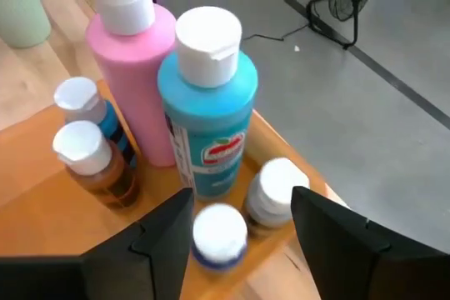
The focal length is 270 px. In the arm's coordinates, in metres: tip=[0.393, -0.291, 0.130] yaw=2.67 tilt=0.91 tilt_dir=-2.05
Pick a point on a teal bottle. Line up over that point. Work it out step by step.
Teal bottle: pixel (210, 108)
Where the gripper would land: (241, 218)
Error right in the picture: about -0.016 m
Error up in the picture: about 0.039 m
Picture right, in the arm's axes = (cos(yaw), sin(yaw)) = (cos(2.67), sin(2.67)) = (-0.891, 0.454)
Picture up, in the arm's axes = (-sin(yaw), cos(yaw)) = (-0.454, -0.891)
Move = error right * picture right + error up * picture up = -0.016 * (-0.891, 0.454) + 0.039 * (-0.454, -0.891) = (-0.003, -0.042) m
Goal = tip + move = (0.393, -0.291) + (-0.003, -0.042) = (0.390, -0.333) m
Length of the move = sqrt((-0.003)^2 + (-0.042)^2) = 0.042 m
Lined up to begin with (within 0.02 m)? 0.042 >= 0.02, so no
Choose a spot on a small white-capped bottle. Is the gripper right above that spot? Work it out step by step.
Small white-capped bottle: pixel (218, 236)
Where the gripper would land: (241, 218)
Error right in the picture: about -0.011 m
Error up in the picture: about -0.009 m
Picture right, in the arm's axes = (cos(yaw), sin(yaw)) = (cos(2.67), sin(2.67)) = (-0.891, 0.454)
Picture up, in the arm's axes = (-sin(yaw), cos(yaw)) = (-0.454, -0.891)
Move = error right * picture right + error up * picture up = -0.011 * (-0.891, 0.454) + (-0.009) * (-0.454, -0.891) = (0.014, 0.003) m
Goal = tip + move = (0.393, -0.291) + (0.014, 0.003) = (0.407, -0.288) m
Length of the move = sqrt(0.014^2 + 0.003^2) = 0.014 m
Lined up (within 0.02 m)? 0.014 < 0.02, so yes
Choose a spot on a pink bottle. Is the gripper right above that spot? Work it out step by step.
Pink bottle: pixel (137, 75)
Where the gripper would land: (241, 218)
Error right in the picture: about -0.055 m
Error up in the picture: about 0.066 m
Picture right, in the arm's axes = (cos(yaw), sin(yaw)) = (cos(2.67), sin(2.67)) = (-0.891, 0.454)
Picture up, in the arm's axes = (-sin(yaw), cos(yaw)) = (-0.454, -0.891)
Move = error right * picture right + error up * picture up = -0.055 * (-0.891, 0.454) + 0.066 * (-0.454, -0.891) = (0.019, -0.084) m
Goal = tip + move = (0.393, -0.291) + (0.019, -0.084) = (0.412, -0.375) m
Length of the move = sqrt(0.019^2 + (-0.084)^2) = 0.086 m
Lined up (within 0.02 m)? 0.086 >= 0.02, so no
